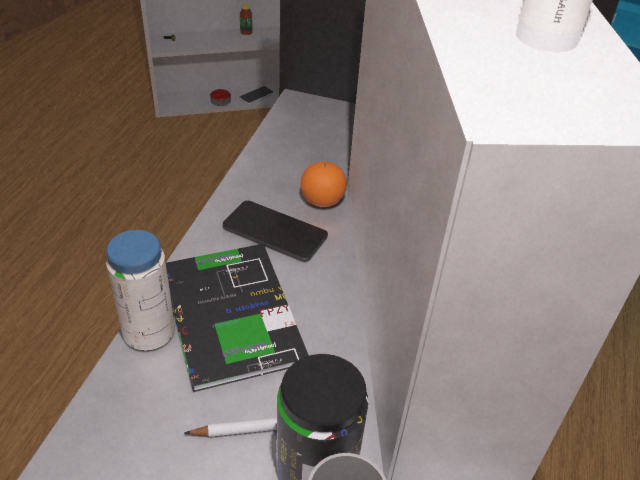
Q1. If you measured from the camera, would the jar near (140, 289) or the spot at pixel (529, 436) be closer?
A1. The spot at pixel (529, 436)

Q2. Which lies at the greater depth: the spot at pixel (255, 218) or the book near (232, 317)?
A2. The spot at pixel (255, 218)

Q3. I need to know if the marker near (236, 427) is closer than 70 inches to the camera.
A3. Yes

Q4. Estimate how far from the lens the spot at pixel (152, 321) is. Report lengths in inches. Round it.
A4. Around 32 inches

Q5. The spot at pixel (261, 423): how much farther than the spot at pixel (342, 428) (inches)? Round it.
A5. Around 6 inches

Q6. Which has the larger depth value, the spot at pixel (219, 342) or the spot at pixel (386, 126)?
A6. The spot at pixel (219, 342)

